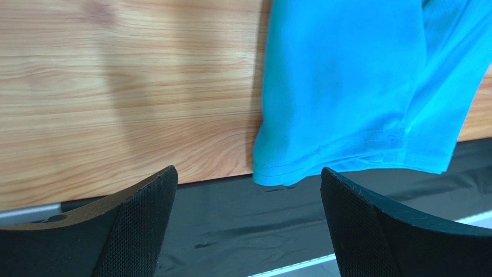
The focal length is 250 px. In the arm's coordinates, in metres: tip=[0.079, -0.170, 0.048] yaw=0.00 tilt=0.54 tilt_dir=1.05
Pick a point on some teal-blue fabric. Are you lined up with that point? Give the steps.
Teal-blue fabric: at (376, 64)
Where the gripper would land: (231, 143)
Gap right in the image ≈ 0.105 m
Gap up in the image ≈ 0.058 m
Image right, in the arm's axes = (cos(yaw), sin(yaw)) = (cos(0.00), sin(0.00)) = (1.000, 0.000)
Image up, in the arm's axes = (-sin(yaw), cos(yaw)) = (0.000, 1.000)
Move = gap right × image right + gap up × image up = 0.105 × (1.000, 0.000) + 0.058 × (0.000, 1.000) = (0.105, 0.058) m
New position = tip + move = (0.079, -0.170) + (0.105, 0.058) = (0.184, -0.112) m
Distance to move = √(0.105² + 0.058²) = 0.120 m
Lined up (within 0.02 m)? 0.120 ≥ 0.02, so no
